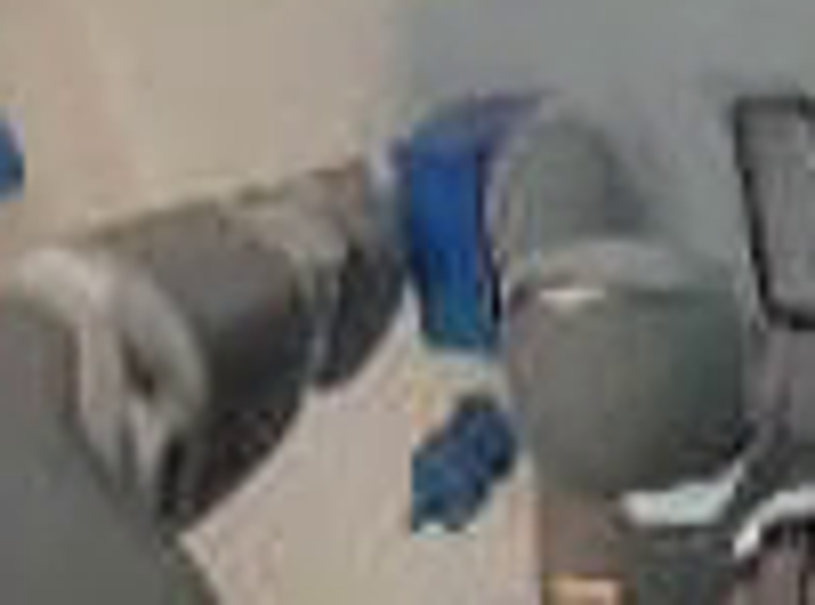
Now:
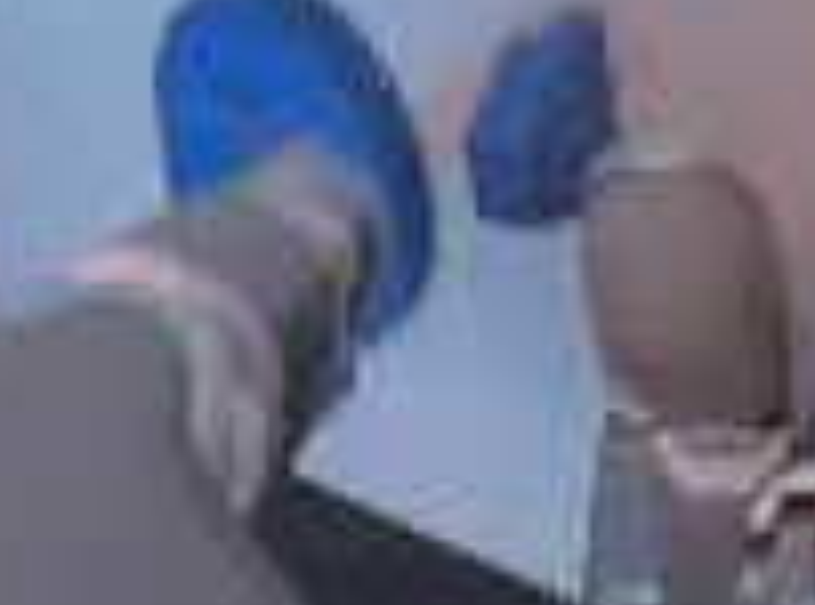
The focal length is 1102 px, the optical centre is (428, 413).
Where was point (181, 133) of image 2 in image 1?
out of view
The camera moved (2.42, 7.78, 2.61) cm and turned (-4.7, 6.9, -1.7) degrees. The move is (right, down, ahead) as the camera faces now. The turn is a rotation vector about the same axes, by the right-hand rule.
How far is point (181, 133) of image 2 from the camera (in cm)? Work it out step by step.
Match in image 1: out of view, so can't triangulate
Depth by eye: about 19.6 cm
